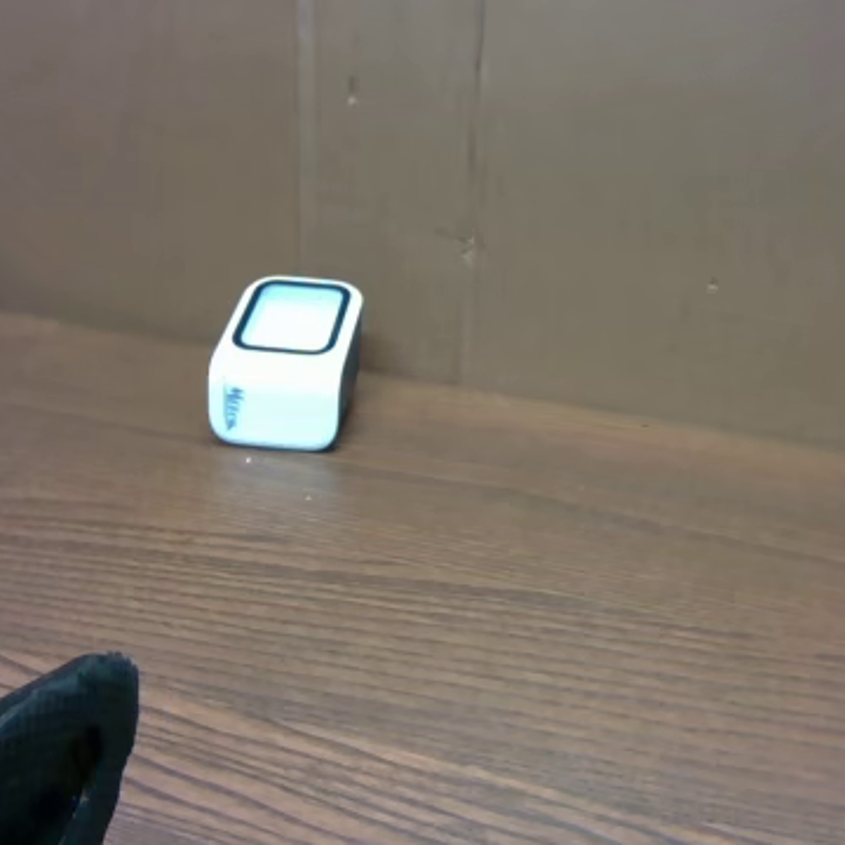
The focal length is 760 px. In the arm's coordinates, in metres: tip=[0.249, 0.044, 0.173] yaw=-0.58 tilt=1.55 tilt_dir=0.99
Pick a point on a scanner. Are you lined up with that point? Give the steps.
Scanner: pixel (287, 364)
Spot straight below the gripper: below the image
Gap right in the image ≈ -0.136 m
Gap up in the image ≈ 0.399 m
Image right, in the arm's axes = (cos(yaw), sin(yaw)) = (cos(-0.58), sin(-0.58)) = (0.836, -0.548)
Image up, in the arm's axes = (-sin(yaw), cos(yaw)) = (0.548, 0.836)
Move = gap right × image right + gap up × image up = -0.136 × (0.836, -0.548) + 0.399 × (0.548, 0.836) = (0.105, 0.408) m
Target = tip + move = (0.249, 0.044) + (0.105, 0.408) = (0.354, 0.452) m
Distance to move = √(0.105² + 0.408²) = 0.421 m
Lined up (within 0.02 m)? 0.421 ≥ 0.02, so no
